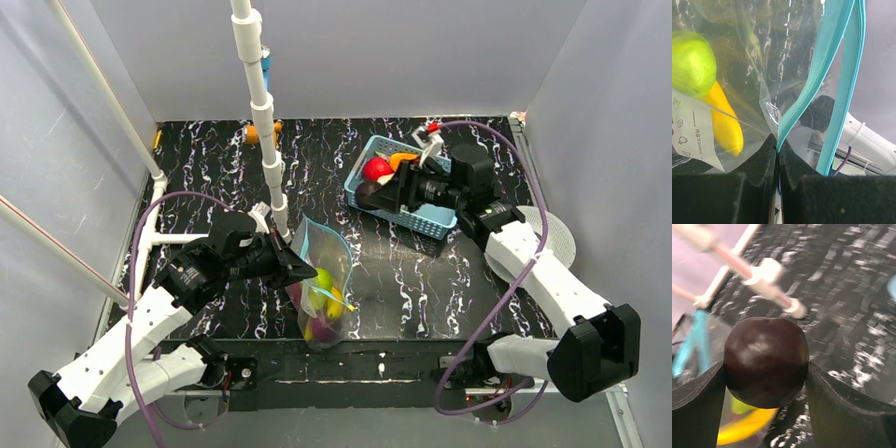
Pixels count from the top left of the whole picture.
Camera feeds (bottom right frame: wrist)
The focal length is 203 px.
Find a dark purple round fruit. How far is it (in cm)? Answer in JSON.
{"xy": [765, 359], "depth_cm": 12.0}
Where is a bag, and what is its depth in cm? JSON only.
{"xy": [696, 345], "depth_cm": 24.8}
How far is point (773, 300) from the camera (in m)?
0.384
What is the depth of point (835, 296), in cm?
42.3
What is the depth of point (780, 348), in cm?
12.2
